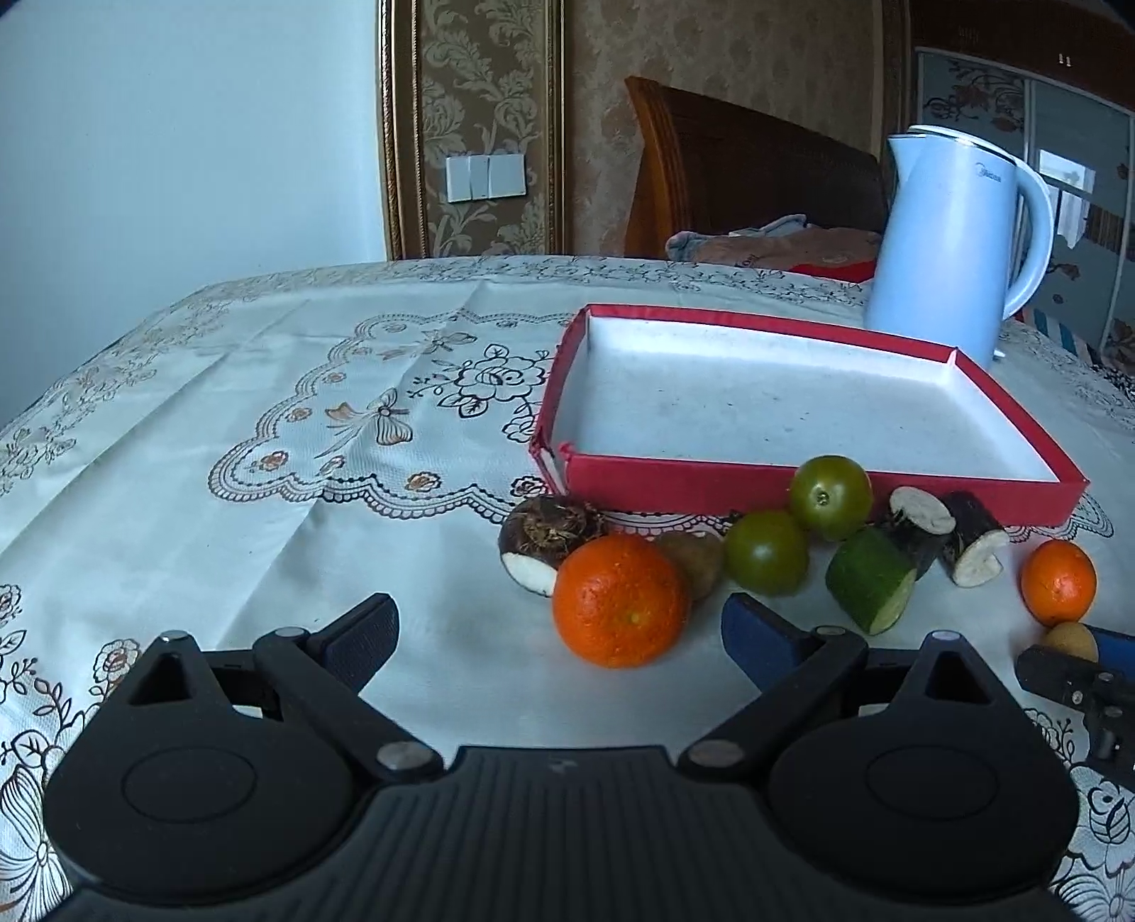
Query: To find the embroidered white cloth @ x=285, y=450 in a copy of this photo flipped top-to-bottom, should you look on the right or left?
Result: left
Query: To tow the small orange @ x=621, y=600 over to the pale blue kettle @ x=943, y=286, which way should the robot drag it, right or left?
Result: right
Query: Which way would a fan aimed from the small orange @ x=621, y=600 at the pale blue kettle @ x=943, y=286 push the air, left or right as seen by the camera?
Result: right
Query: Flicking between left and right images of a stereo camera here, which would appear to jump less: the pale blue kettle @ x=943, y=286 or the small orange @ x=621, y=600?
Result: the pale blue kettle
